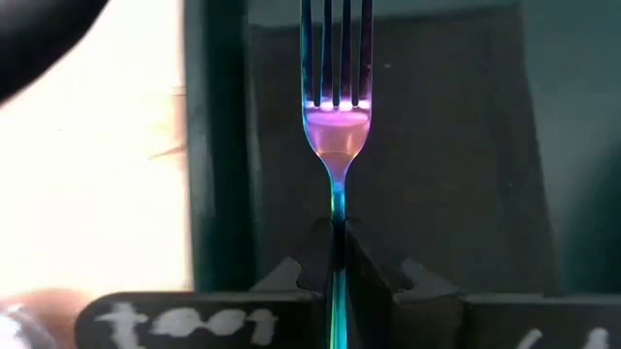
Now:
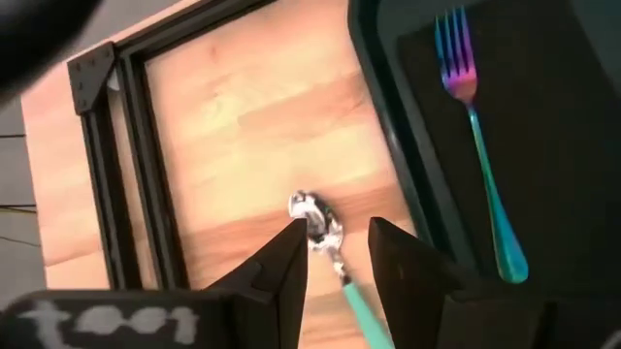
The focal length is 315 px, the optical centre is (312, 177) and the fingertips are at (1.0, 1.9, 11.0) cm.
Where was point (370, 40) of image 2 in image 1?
[218, 21]
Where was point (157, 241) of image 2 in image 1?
out of view
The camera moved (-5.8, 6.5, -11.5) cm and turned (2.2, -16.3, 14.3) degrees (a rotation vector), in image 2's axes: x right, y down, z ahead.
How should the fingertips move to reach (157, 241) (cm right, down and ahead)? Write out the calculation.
In image 1: out of view, so can't triangulate
Depth ≈ 29.8 cm
Right of the camera = (x - centre x) × depth / focal length = (157 - 312) × 29.8 / 315 = -14.7 cm
Down from the camera = (y - centre y) × depth / focal length = (241 - 177) × 29.8 / 315 = 6.1 cm
From the fingertips = (right, down, depth) - fingertips = (-14.7, 6.1, 29.8) - (1.0, 1.9, 11.0) = (-15.7, 4.2, 18.8) cm
Between the fingers? no
